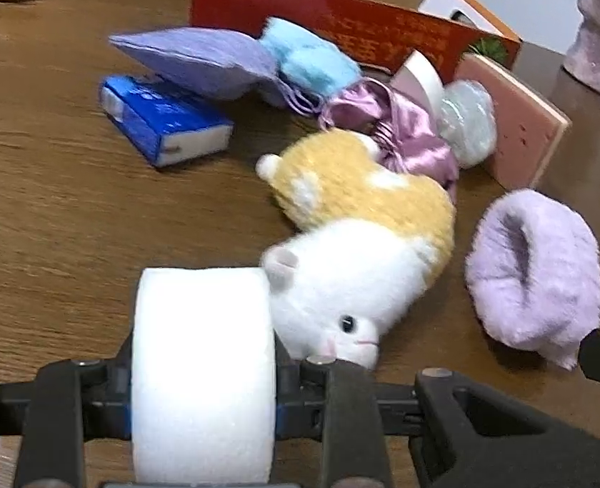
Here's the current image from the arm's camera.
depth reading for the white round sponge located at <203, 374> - 10.0 centimeters.
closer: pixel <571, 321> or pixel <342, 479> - Pixel <342, 479>.
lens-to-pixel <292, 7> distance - 43.2 centimeters.
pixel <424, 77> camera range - 33.1 centimeters.
